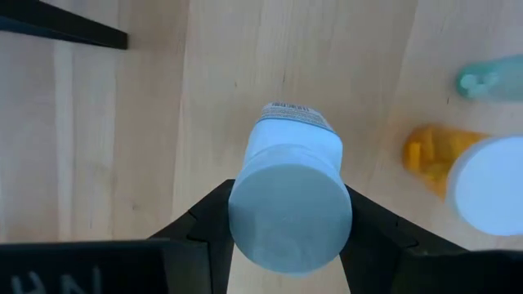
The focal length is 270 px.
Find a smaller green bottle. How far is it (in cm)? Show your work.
Location: (489, 81)
Edges: (489, 61), (490, 100)
Size in the image = √((490 − 489)² + (100 − 61)²) = 39 px
True size ≈ 2.3 cm
Depth = focal length × true size / size in the image = 270 × 2.3 / 39 = 15.9 cm
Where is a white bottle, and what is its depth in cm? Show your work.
Location: (289, 200)
Edges: (240, 172), (350, 209)
Size in the image = √((350 − 240)² + (209 − 172)²) = 116 px
True size ≈ 3.4 cm
Depth = focal length × true size / size in the image = 270 × 3.4 / 116 = 7.9 cm
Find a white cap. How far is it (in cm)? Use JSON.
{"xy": [485, 178], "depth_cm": 11.1}
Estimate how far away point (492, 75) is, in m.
0.154
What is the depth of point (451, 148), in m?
0.139
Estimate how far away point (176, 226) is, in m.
0.067
